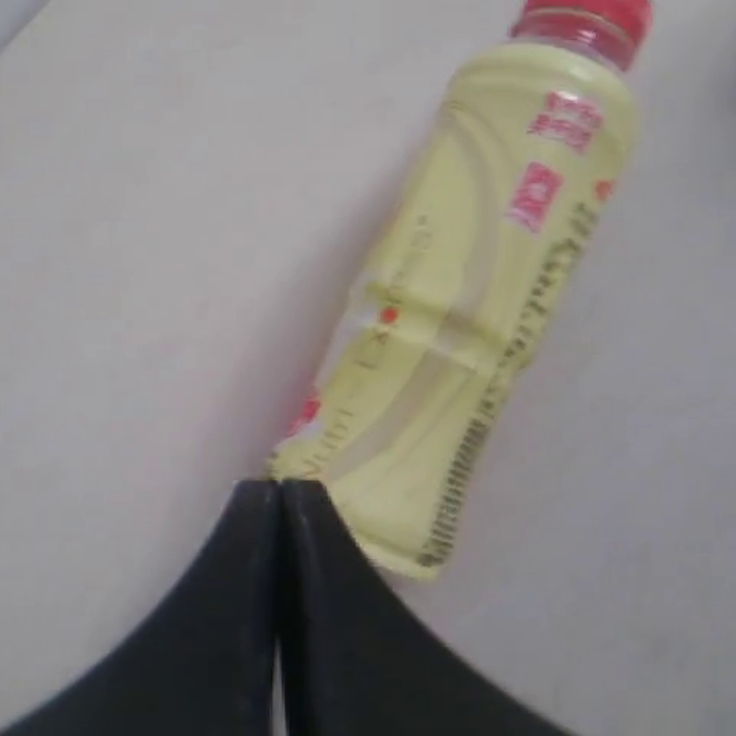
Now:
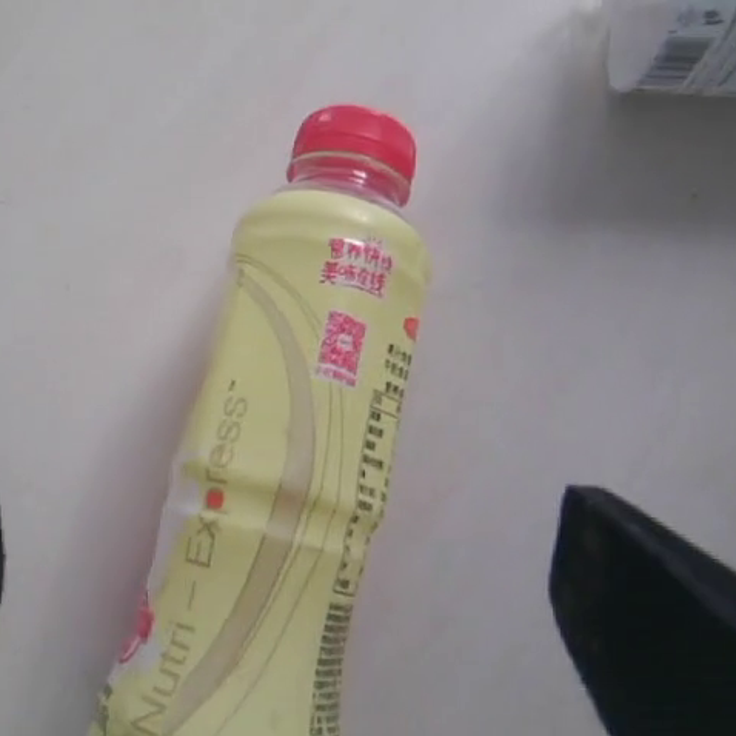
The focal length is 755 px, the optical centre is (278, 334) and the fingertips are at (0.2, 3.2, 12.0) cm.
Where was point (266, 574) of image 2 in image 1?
[423, 382]
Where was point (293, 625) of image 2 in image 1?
[437, 428]
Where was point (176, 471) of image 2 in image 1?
[355, 294]
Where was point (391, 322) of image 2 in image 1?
[587, 180]
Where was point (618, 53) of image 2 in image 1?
out of view
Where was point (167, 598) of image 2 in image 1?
[334, 390]
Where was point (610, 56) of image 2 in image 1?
out of view
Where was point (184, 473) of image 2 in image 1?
[365, 292]
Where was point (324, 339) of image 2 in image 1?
[519, 186]
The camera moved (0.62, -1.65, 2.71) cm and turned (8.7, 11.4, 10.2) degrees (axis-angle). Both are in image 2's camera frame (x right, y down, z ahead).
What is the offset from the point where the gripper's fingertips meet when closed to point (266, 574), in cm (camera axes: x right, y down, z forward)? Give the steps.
In image 1: (423, 382)
Lens distortion: small
Without the rotation = (423, 382) rotated by (-8.7, -11.4, -10.2) degrees = (289, 483)
Shift in y = 483 - 574 = -91 px
Pixels from centre = 483 - 334 = 149 px
Depth = (focal length · move down - pixels from centre · move ahead) / shift = (755 · (-1.65) - 149 · 2.71) / (-91) = (-1245.75 - 403.79) / (-91) = -1649.54 / (-91) = 18.1 cm
Right of the camera = (x - centre x) · depth / focal length = (266 - 278) · 18.1 / 755 = -0.3 cm
Down from the camera = (y - centre y) · depth / focal length = (574 - 334) · 18.1 / 755 = 5.8 cm
From the fingertips = (right, down, depth) - fingertips = (-0.3, 5.8, 18.1) - (0.2, 3.2, 12.0) = (-0.5, 2.6, 6.1) cm
Between the fingers? no
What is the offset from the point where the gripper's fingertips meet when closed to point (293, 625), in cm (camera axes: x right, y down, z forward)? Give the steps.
In image 1: (437, 428)
Lens distortion: small
Without the rotation = (437, 428) rotated by (-8.7, -11.4, -10.2) degrees = (312, 527)
Shift in y = 527 - 625 = -98 px
Pixels from centre = 527 - 334 = 193 px
Depth = (focal length · move down - pixels from centre · move ahead) / shift = (755 · (-1.65) - 193 · 2.71) / (-98) = (-1245.75 - 523.03) / (-98) = -1768.78 / (-98) = 18.0 cm
Right of the camera = (x - centre x) · depth / focal length = (293 - 278) · 18.0 / 755 = 0.4 cm
Down from the camera = (y - centre y) · depth / focal length = (625 - 334) · 18.0 / 755 = 6.9 cm
From the fingertips = (right, down, depth) - fingertips = (0.4, 6.9, 18.0) - (0.2, 3.2, 12.0) = (0.2, 3.7, 6.0) cm
Between the fingers? no
